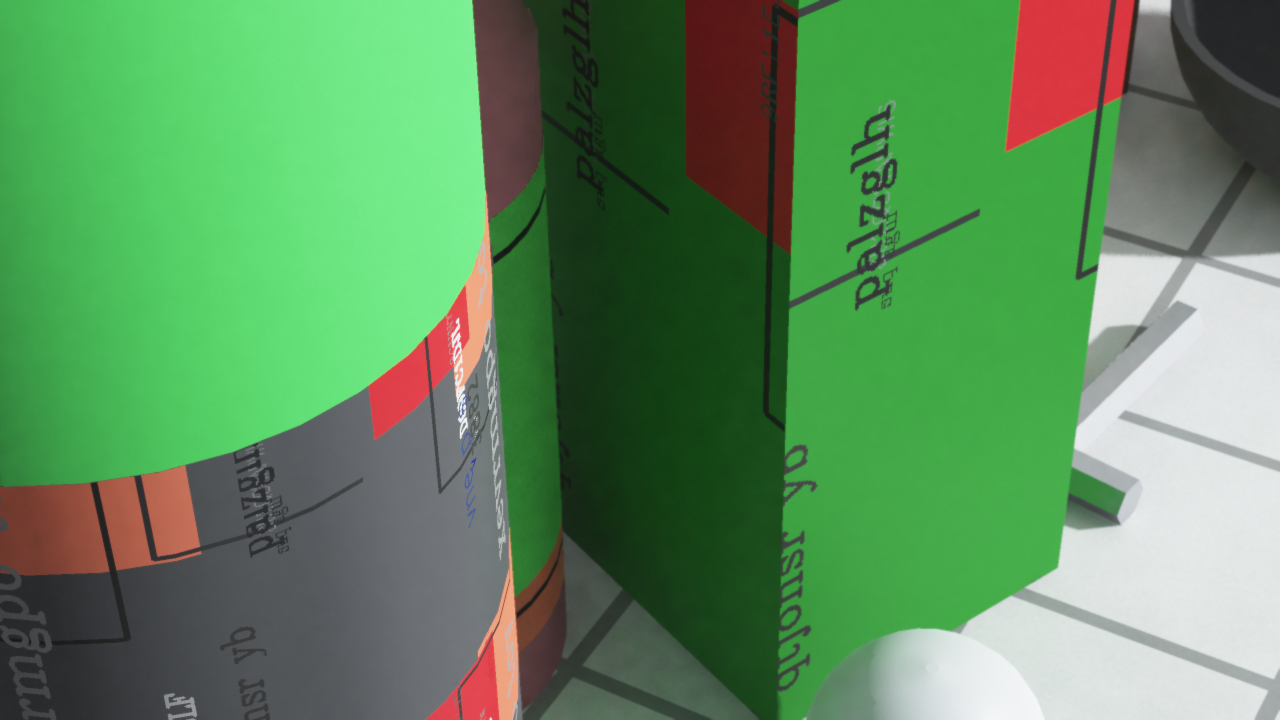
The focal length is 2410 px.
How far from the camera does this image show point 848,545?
40.1 centimetres

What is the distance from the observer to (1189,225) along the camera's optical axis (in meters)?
0.53

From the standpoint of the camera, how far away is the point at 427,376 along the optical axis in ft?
0.86

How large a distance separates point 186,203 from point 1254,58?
391 mm

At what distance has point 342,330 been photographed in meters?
0.25

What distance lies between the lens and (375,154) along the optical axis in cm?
23.9

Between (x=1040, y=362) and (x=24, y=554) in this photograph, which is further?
(x=1040, y=362)

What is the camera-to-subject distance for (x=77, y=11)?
0.21 meters

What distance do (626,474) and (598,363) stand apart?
0.072 feet

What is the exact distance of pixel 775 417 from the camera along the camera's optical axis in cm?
37.4

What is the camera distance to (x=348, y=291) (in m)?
0.24

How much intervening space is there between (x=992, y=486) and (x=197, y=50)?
0.23m

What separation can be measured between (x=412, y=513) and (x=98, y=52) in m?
0.08

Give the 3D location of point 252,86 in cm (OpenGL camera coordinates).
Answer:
(-3.6, 2.5, -22.2)

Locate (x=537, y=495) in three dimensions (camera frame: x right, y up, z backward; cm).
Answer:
(-1.7, -2.3, -40.0)

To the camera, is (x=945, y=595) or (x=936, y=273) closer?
(x=936, y=273)
